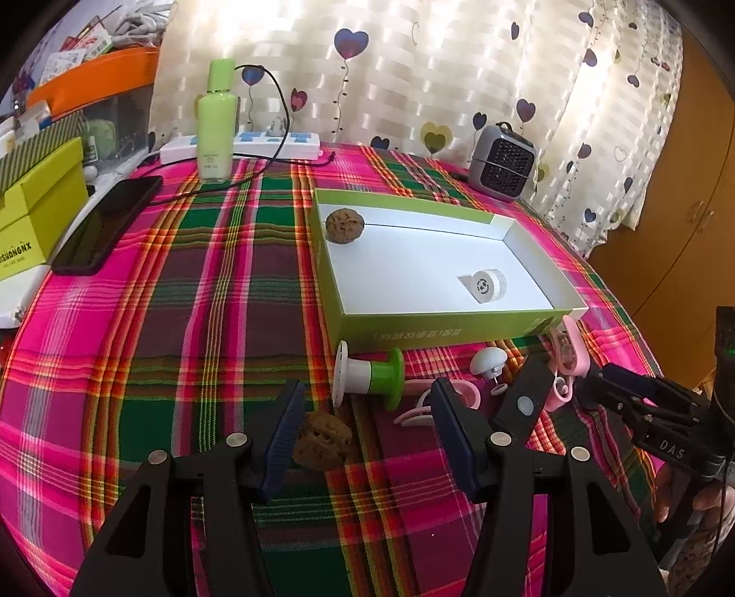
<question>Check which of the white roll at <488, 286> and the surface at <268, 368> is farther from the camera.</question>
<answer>the white roll at <488, 286></answer>
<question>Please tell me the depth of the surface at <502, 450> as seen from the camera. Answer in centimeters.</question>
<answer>6.5 centimeters</answer>
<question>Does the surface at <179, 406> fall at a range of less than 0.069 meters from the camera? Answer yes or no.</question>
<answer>no</answer>
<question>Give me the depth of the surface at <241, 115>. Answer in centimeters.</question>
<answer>42.0 centimeters</answer>
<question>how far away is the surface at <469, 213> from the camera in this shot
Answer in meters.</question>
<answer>0.284 meters</answer>
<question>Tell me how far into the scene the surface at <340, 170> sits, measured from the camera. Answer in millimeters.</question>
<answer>366 millimeters</answer>
